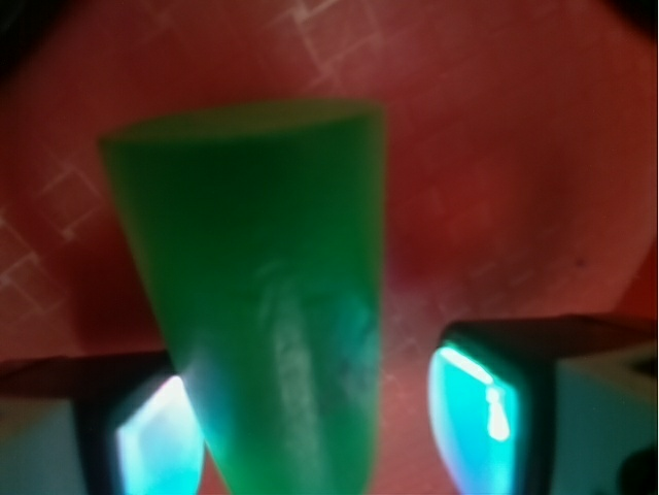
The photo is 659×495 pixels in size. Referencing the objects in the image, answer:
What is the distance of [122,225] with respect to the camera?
5.8 centimetres

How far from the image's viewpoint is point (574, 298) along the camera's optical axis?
0.267 ft

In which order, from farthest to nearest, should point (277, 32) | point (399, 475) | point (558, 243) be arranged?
point (399, 475), point (558, 243), point (277, 32)

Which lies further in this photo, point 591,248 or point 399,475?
point 399,475

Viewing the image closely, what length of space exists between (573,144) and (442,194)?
29 millimetres

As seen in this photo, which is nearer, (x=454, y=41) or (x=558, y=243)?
(x=454, y=41)

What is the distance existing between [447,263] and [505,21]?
4.5cm

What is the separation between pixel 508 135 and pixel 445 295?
1.36 inches

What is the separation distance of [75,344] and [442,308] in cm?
7.8

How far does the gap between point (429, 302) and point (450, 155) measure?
0.104ft

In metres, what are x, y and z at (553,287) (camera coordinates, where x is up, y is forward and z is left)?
(-0.008, 0.079, -0.058)

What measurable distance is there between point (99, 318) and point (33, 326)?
0.014 meters

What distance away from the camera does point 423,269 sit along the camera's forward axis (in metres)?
0.071

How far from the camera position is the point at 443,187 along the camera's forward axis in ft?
0.209

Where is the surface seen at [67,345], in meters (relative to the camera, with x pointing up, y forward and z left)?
(-0.019, 0.065, 0.050)

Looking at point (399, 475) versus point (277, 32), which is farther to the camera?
point (399, 475)

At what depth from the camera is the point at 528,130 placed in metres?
0.061

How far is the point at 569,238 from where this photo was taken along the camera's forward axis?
0.073 meters

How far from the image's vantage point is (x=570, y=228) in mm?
72

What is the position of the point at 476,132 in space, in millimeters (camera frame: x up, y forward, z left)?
(22, 60, -30)

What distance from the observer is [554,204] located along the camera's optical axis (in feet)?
0.227

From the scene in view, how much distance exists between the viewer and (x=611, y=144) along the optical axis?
0.065 m

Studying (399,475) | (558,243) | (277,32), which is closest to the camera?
(277,32)
